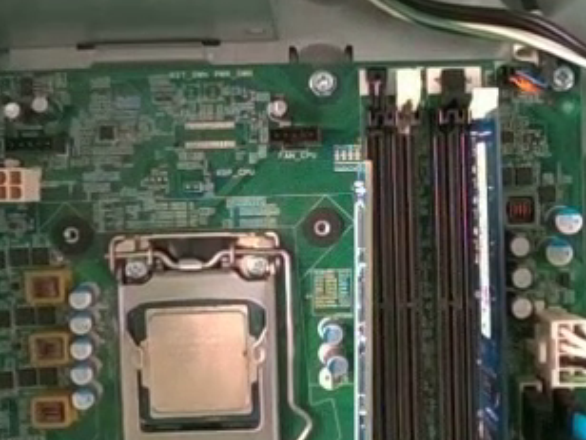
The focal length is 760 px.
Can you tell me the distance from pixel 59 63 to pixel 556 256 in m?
0.162

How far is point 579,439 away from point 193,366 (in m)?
0.110

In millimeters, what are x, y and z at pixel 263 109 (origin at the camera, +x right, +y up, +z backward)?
(-9, 33, -227)

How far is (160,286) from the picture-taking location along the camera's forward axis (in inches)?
8.88

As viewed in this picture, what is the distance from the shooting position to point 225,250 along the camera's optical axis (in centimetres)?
22.6

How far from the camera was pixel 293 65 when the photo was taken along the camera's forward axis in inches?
8.93

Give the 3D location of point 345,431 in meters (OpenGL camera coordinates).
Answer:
(0.016, -0.064, -0.231)

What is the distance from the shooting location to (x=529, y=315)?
0.719ft

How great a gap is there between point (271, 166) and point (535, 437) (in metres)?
0.109

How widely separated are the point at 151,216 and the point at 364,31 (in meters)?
0.088

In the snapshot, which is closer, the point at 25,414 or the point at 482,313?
the point at 482,313

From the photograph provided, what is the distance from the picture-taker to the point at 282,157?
0.227m

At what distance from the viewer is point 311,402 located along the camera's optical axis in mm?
229

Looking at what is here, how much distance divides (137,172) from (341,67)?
0.069 meters

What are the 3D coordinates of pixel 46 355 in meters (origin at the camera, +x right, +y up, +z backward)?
(-0.072, -0.040, -0.225)

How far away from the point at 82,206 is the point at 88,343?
0.041 meters

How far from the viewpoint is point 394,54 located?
0.772 ft

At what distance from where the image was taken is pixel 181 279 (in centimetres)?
22.5

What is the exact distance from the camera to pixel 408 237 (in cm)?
22.3

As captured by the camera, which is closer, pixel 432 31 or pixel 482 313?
pixel 482 313
